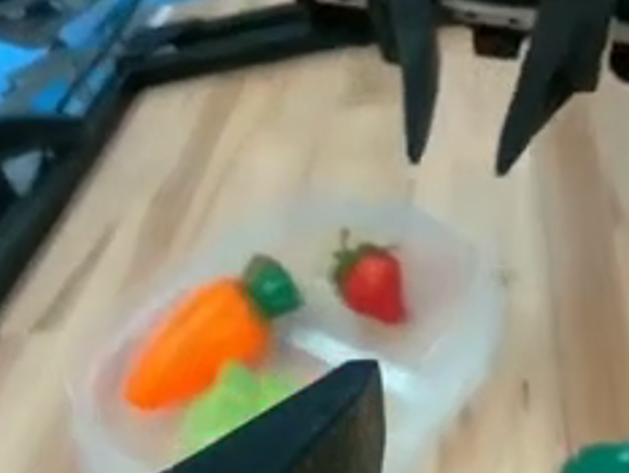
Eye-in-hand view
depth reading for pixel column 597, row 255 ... 41.8 centimetres
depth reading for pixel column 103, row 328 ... 51.2 centimetres
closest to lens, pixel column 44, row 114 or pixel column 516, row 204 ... pixel column 516, row 204
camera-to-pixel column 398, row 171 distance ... 54.5 centimetres
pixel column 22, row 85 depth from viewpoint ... 300.7 centimetres
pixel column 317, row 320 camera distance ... 44.5 centimetres
